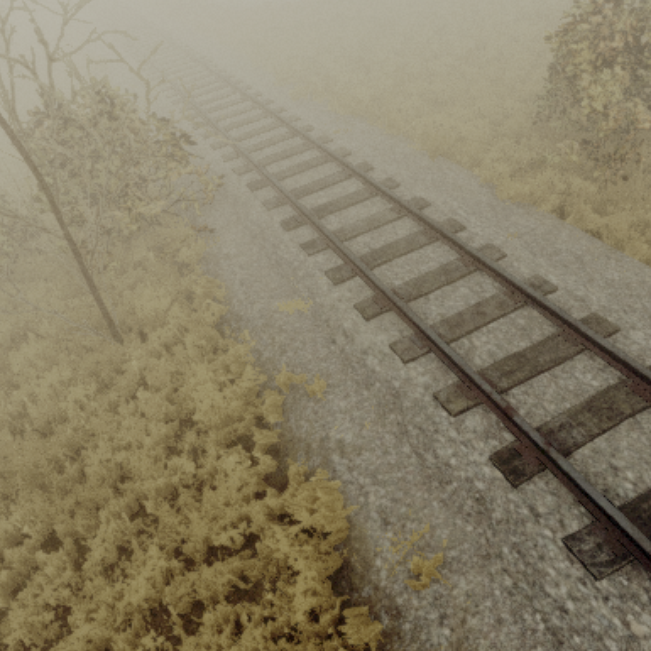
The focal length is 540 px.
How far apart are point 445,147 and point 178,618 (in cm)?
1042

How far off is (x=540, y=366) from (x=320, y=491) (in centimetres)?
303

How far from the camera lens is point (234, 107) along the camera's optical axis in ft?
52.9

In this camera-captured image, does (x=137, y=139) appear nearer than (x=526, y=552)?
No

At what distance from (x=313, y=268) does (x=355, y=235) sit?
1.06m

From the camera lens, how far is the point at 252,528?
20.8ft

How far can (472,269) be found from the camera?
824 cm

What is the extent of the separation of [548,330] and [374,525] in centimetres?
341

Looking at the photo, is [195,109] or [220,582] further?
[195,109]

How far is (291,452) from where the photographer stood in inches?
273

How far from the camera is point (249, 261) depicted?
9.88 metres

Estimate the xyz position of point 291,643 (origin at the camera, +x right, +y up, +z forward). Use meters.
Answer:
(-0.32, -2.91, 5.17)

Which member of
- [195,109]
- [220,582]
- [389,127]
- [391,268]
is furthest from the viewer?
[195,109]

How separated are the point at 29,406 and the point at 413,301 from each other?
20.2 ft

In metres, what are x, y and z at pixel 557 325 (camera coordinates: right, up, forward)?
(2.98, 0.02, 7.09)

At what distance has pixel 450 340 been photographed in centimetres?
724

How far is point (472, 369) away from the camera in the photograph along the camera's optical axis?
21.6 feet

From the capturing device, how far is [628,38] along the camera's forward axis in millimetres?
8754

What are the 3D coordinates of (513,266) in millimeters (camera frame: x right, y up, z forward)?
(2831, 918, 8228)

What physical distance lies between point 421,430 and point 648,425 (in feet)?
7.74

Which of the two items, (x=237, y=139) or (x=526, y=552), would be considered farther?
(x=237, y=139)

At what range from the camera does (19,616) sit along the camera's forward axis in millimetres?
5825

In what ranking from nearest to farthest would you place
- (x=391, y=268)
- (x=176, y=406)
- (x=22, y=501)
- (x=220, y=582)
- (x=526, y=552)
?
1. (x=526, y=552)
2. (x=220, y=582)
3. (x=22, y=501)
4. (x=176, y=406)
5. (x=391, y=268)
